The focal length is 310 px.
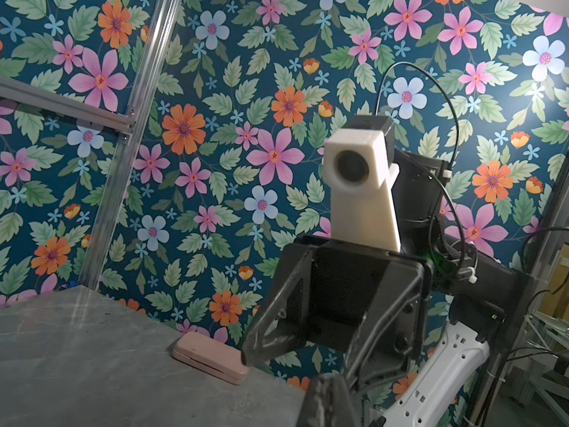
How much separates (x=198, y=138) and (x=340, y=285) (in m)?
0.707

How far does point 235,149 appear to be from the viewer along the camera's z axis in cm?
81.3

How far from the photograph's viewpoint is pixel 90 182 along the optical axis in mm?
833

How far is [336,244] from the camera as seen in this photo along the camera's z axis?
22.3cm

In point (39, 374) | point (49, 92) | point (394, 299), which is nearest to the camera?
point (394, 299)

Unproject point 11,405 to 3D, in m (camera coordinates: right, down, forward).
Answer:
(-0.385, 0.259, 0.507)

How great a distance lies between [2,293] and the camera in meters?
0.730

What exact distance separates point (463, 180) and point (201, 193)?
2.110 feet

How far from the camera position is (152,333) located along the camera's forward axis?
2.509ft

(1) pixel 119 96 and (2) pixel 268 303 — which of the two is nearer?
(2) pixel 268 303

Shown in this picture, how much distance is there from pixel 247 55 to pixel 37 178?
1.665 ft

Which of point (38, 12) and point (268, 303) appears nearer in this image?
point (268, 303)

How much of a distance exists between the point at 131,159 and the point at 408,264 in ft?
2.779

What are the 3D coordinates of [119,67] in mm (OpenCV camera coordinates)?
(-369, -314, 787)

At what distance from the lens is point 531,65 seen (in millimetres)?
616

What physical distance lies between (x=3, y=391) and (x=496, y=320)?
749mm

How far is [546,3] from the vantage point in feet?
2.243

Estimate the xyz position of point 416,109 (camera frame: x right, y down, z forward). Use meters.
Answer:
(0.307, -0.225, 0.686)

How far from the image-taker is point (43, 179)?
728 mm

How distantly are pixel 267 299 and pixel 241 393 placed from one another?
572 millimetres

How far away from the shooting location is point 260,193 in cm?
80.2

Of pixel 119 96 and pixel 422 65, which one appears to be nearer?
pixel 422 65

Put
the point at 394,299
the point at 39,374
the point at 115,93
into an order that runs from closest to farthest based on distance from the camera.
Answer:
1. the point at 394,299
2. the point at 39,374
3. the point at 115,93
